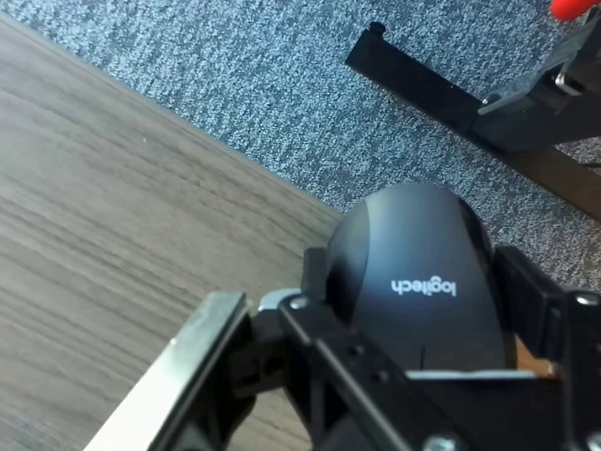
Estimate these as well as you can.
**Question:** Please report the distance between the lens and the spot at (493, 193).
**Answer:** 0.897 m.

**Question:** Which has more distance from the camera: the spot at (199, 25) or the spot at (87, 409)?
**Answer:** The spot at (199, 25).

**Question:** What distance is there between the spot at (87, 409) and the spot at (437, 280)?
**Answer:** 0.159 m.

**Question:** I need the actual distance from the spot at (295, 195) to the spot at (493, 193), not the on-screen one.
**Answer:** 0.802 m.

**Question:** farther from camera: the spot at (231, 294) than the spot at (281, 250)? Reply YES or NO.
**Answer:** NO.

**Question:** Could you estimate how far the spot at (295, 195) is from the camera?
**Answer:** 0.198 m.

